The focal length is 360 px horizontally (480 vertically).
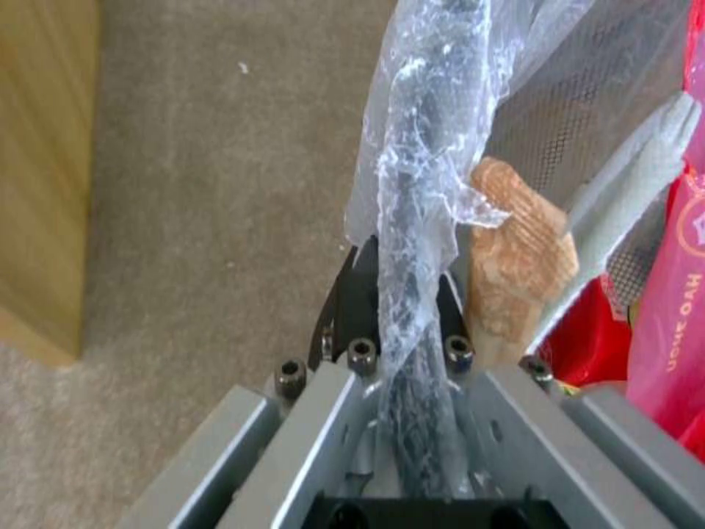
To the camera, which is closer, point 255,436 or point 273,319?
point 255,436

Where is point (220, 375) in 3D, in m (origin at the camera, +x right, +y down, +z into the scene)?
(-0.131, 0.082, 0.356)

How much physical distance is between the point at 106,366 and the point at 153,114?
0.23 m

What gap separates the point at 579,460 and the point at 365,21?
611 mm

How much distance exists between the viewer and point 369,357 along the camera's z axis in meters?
0.10

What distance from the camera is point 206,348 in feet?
1.19

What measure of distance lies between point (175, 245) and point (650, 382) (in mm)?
410

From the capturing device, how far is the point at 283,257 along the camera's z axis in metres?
0.41

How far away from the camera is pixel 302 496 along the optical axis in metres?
0.07

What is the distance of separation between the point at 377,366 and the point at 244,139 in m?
0.41

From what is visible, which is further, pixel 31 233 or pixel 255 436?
pixel 31 233

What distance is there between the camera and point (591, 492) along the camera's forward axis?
0.06 metres

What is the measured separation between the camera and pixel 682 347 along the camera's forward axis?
18.0 cm

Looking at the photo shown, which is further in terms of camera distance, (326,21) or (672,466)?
(326,21)

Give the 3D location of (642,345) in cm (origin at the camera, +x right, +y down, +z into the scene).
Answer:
(16.1, 3.3, 19.5)

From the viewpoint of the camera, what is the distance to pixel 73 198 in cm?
34.9

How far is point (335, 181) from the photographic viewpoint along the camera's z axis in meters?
0.47
